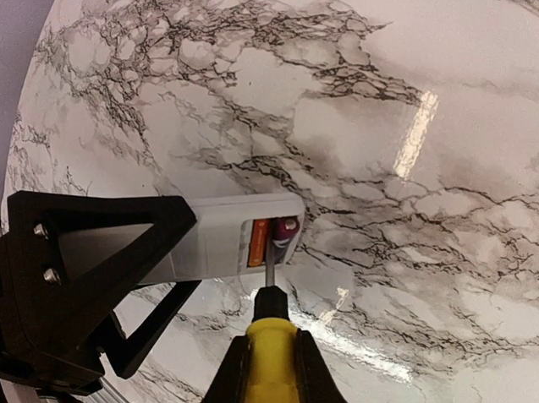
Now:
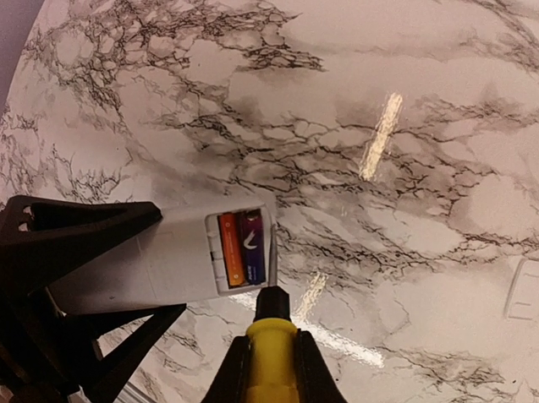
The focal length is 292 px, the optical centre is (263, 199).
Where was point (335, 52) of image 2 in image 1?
[438, 83]
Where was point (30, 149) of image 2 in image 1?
[42, 168]
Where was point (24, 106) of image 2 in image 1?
[36, 117]
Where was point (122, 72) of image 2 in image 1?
[146, 85]
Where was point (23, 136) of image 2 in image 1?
[35, 151]
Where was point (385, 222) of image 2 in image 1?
[479, 308]
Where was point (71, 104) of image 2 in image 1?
[86, 121]
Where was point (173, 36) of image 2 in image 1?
[213, 42]
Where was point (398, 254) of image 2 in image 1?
[485, 341]
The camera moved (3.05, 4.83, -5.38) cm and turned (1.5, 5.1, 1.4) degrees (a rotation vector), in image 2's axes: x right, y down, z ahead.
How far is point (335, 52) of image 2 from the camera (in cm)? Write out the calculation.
Same point in image 1: (438, 83)
Lens distortion: too large to triangulate
Depth: about 20.1 cm
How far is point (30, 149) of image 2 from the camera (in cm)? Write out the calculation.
Same point in image 1: (42, 168)
Lens distortion: too large to triangulate
Depth: about 33.6 cm
